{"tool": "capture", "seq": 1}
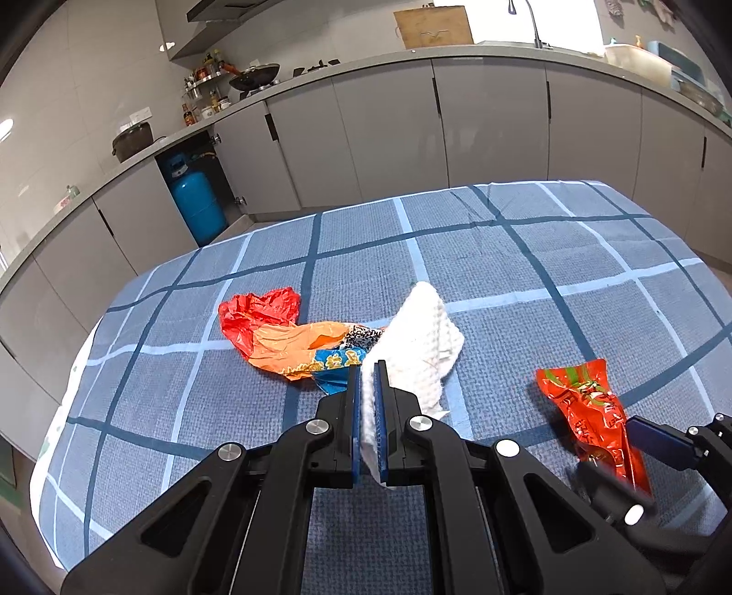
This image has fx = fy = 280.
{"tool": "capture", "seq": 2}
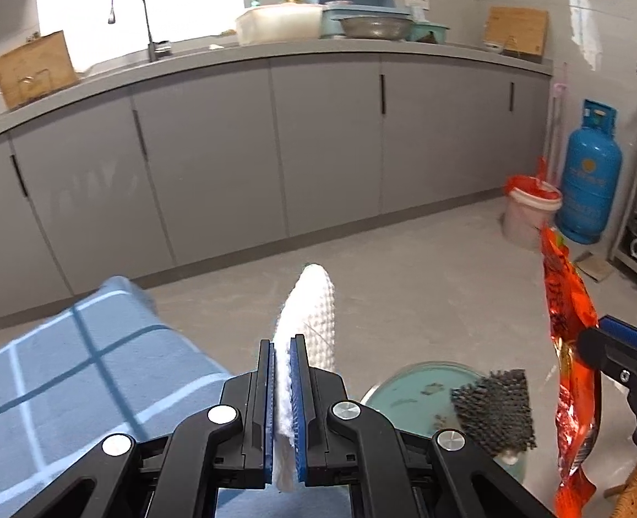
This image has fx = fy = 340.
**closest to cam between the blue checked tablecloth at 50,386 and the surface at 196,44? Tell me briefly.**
The blue checked tablecloth at 50,386.

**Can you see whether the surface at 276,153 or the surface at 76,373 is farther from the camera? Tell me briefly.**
I'd go with the surface at 276,153.

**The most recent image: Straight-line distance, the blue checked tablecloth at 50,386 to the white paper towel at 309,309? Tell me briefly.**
The distance is about 12.4 inches.

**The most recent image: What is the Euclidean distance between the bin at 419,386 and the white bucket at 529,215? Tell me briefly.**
~43.9 inches

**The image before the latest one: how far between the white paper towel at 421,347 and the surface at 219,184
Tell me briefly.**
About 76.0 inches apart.

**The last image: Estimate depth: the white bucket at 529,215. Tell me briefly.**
It's roughly 46.6 inches from the lens.

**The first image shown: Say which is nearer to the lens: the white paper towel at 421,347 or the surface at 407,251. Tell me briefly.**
That would be the white paper towel at 421,347.

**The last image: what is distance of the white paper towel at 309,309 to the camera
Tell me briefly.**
About 5.8 inches.

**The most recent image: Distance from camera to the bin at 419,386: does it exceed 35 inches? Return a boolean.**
false

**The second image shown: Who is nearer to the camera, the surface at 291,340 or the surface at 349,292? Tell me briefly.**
The surface at 291,340 is in front.

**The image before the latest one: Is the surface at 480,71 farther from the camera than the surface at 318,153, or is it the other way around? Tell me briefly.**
My answer is the surface at 318,153.

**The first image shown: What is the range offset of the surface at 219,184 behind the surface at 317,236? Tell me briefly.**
By about 50.0 inches.

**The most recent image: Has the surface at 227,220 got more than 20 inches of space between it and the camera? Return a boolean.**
true

